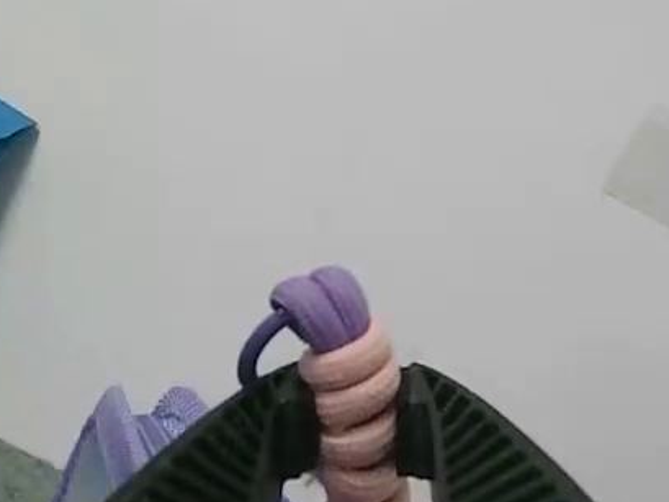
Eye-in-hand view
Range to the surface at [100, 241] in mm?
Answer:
551
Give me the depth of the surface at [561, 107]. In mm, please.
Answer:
457
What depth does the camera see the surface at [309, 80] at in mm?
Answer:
505
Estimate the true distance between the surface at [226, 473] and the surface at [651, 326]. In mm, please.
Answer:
402
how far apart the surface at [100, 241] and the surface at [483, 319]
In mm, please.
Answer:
280
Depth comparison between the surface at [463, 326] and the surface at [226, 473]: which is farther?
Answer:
surface at [463, 326]
